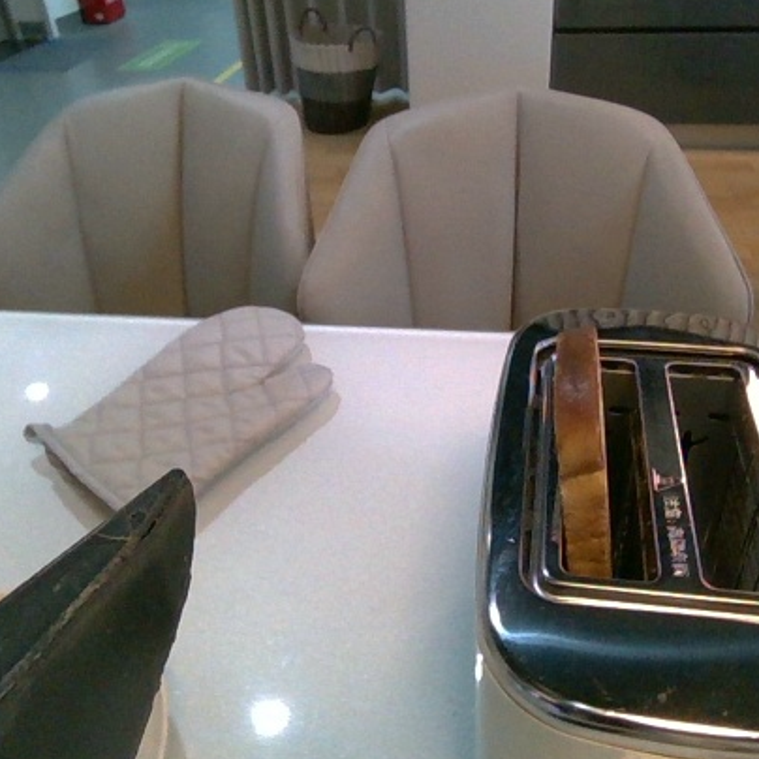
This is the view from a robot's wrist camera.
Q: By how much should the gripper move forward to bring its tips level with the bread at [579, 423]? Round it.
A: Approximately 17 centimetres
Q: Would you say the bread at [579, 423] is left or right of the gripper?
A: Right
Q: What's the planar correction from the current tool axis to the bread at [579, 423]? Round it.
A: Right: 5 centimetres; down: 12 centimetres
